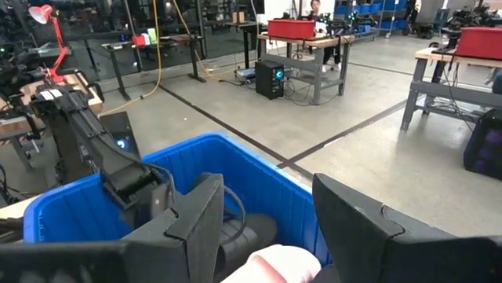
Give me the fingertip distance to the pink slide.
approx. 38.6 centimetres
